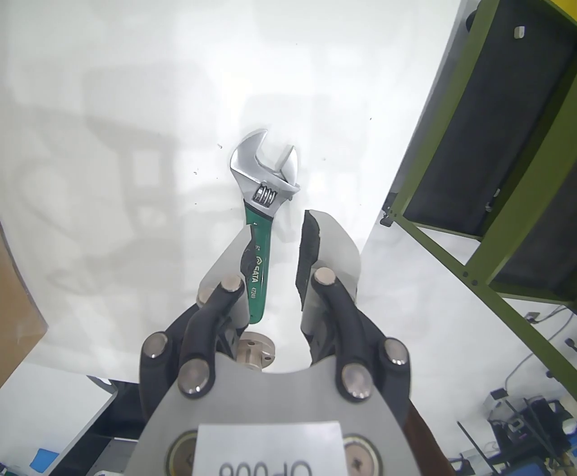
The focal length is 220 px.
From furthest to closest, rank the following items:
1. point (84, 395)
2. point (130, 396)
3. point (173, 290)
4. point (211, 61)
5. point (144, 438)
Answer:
1. point (84, 395)
2. point (130, 396)
3. point (173, 290)
4. point (211, 61)
5. point (144, 438)

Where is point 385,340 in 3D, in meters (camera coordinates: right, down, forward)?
(0.034, 0.037, 0.069)

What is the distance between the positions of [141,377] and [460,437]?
12.530 feet

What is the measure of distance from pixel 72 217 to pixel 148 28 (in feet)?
0.420

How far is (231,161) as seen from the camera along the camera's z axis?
4.64 inches

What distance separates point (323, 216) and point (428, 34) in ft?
0.340

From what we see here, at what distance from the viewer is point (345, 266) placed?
0.095 metres

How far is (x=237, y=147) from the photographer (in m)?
0.116

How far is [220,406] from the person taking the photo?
0.169 feet

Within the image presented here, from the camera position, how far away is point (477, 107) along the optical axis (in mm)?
527

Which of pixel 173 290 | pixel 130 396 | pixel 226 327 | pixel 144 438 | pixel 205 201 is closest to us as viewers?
pixel 144 438

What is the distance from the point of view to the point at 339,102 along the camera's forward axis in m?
0.111

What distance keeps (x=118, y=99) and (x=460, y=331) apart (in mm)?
1744

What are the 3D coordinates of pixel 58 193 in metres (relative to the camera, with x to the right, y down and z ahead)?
(-0.146, -0.023, 0.133)

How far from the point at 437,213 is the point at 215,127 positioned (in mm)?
774

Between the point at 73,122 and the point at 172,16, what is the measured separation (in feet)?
0.261

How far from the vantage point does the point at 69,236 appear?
0.150 metres

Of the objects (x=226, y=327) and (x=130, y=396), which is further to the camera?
(x=130, y=396)

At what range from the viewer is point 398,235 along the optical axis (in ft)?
2.877

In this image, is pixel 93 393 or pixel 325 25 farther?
pixel 93 393

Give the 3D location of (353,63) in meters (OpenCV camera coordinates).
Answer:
(0.036, -0.082, 0.102)

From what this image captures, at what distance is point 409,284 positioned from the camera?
101.1 centimetres

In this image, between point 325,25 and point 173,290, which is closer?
point 325,25
